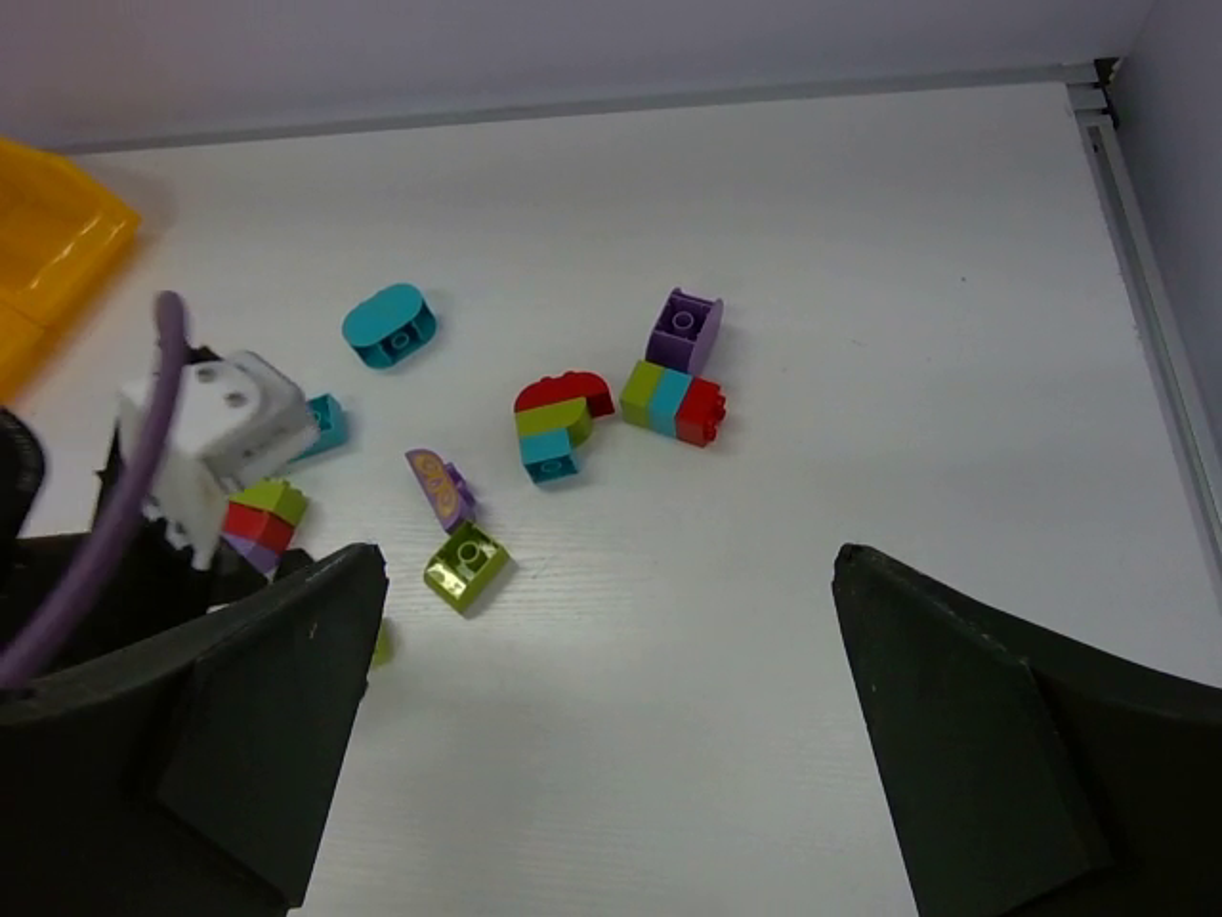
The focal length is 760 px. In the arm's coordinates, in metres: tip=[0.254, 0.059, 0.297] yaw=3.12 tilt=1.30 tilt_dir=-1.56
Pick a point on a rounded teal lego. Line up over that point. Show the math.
Rounded teal lego: pixel (392, 323)
Where the gripper would land: (682, 722)
Error right in the image ≈ -0.192 m
Error up in the image ≈ 0.266 m
Image right, in the arm's axes = (cos(yaw), sin(yaw)) = (cos(3.12), sin(3.12)) = (-1.000, 0.022)
Image up, in the arm's axes = (-sin(yaw), cos(yaw)) = (-0.022, -1.000)
Move = error right × image right + error up × image up = -0.192 × (-1.000, 0.022) + 0.266 × (-0.022, -1.000) = (0.186, -0.270) m
Target = tip + move = (0.254, 0.059) + (0.186, -0.270) = (0.440, -0.211) m
Length of the move = √(0.186² + (-0.270)²) = 0.328 m
Lined up before the move (within 0.02 m)? 0.328 ≥ 0.02, so no
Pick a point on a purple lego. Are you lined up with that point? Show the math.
Purple lego: pixel (690, 323)
Where the gripper would land: (682, 722)
Error right in the image ≈ 0.017 m
Error up in the image ≈ 0.241 m
Image right, in the arm's axes = (cos(yaw), sin(yaw)) = (cos(3.12), sin(3.12)) = (-1.000, 0.022)
Image up, in the arm's axes = (-sin(yaw), cos(yaw)) = (-0.022, -1.000)
Move = error right × image right + error up × image up = 0.017 × (-1.000, 0.022) + 0.241 × (-0.022, -1.000) = (-0.022, -0.241) m
Target = tip + move = (0.254, 0.059) + (-0.022, -0.241) = (0.232, -0.182) m
Length of the move = √((-0.022)² + (-0.241)²) = 0.242 m
Lined up (within 0.02 m)? 0.242 ≥ 0.02, so no
